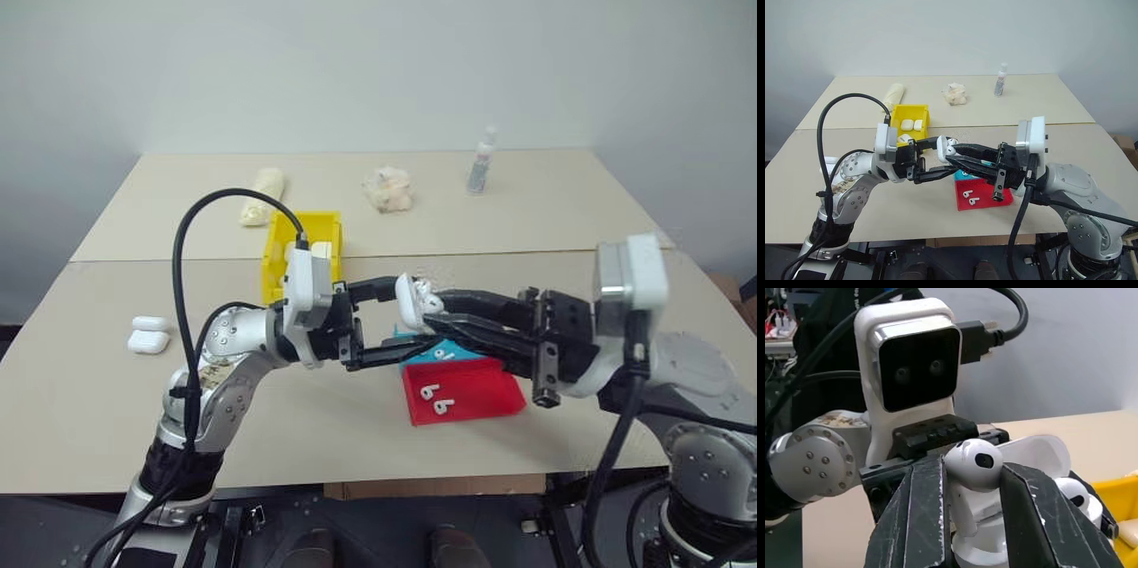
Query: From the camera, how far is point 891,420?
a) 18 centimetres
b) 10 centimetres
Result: a
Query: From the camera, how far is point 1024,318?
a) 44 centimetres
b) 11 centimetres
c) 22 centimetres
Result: c
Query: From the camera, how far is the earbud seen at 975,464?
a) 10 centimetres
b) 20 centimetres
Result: a
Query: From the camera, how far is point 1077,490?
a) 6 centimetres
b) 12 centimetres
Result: b
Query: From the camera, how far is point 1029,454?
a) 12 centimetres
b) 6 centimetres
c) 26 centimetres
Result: a
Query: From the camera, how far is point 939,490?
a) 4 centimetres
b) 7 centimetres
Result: b
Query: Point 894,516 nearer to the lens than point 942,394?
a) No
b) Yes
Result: b
